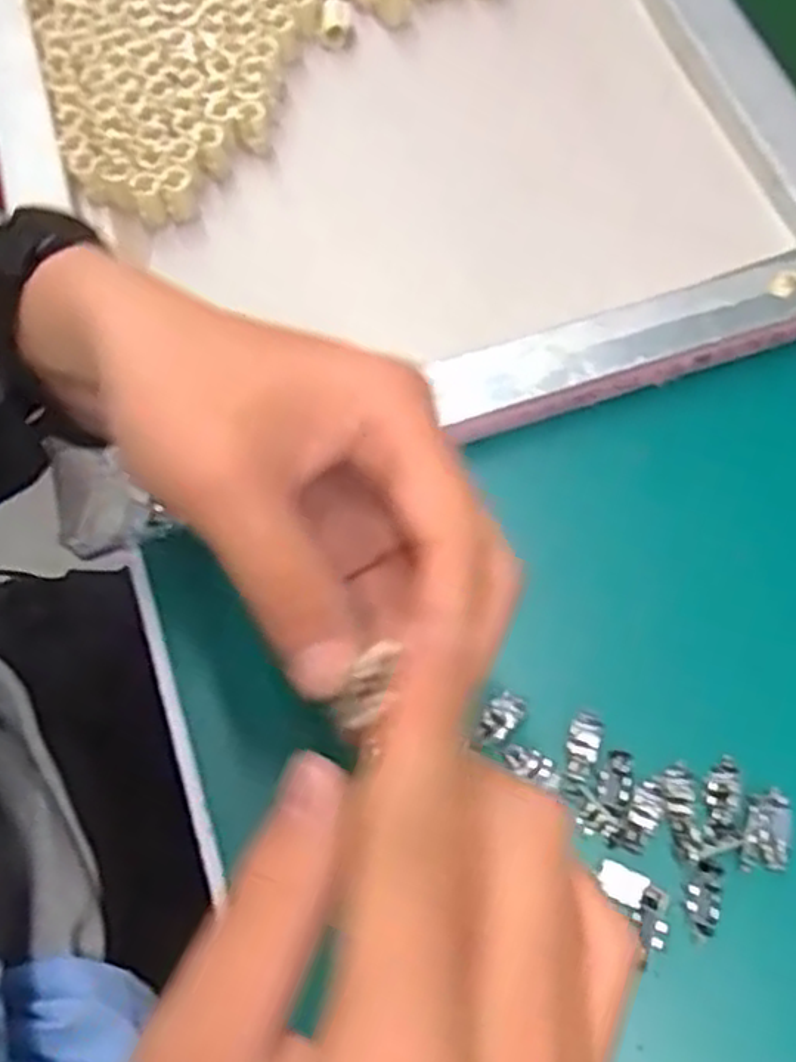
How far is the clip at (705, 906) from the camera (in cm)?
31.9
